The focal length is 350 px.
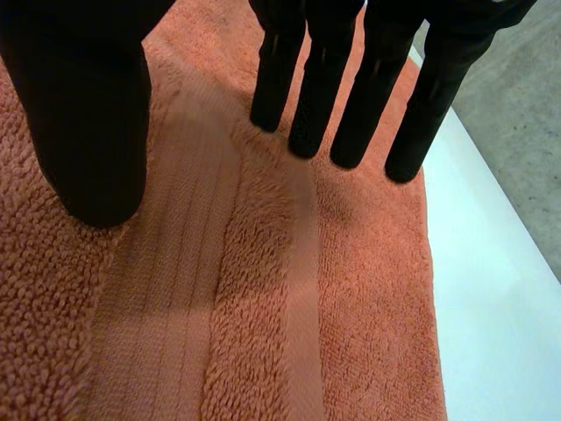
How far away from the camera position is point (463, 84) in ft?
1.804

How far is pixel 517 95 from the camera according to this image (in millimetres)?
497

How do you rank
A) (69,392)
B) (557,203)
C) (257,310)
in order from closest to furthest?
(69,392)
(257,310)
(557,203)

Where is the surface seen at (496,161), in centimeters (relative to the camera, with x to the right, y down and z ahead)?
(33.0, -6.9, 51.6)

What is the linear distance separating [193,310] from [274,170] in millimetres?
75

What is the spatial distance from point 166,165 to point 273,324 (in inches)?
2.71

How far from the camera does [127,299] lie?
9.8 cm

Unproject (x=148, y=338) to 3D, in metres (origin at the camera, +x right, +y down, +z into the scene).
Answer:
(-0.036, 0.036, 0.096)

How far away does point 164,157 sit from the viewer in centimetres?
12.8

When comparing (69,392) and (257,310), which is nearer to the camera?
(69,392)

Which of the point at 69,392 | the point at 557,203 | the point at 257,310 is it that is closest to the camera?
the point at 69,392

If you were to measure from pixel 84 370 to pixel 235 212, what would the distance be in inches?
2.78

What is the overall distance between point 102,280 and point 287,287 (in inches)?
2.49

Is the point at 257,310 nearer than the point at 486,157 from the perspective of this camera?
Yes

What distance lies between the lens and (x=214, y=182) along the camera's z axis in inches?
5.34

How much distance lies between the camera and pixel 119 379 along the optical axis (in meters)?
0.087

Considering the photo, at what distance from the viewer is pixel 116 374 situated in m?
0.087

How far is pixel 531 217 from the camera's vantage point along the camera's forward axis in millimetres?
485

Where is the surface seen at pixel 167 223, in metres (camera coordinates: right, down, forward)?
(-0.037, 0.005, 0.116)

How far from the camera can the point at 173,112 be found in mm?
139

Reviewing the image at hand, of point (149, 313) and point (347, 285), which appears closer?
point (149, 313)

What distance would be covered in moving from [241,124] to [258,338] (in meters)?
0.094

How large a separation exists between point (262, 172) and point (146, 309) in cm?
7.7
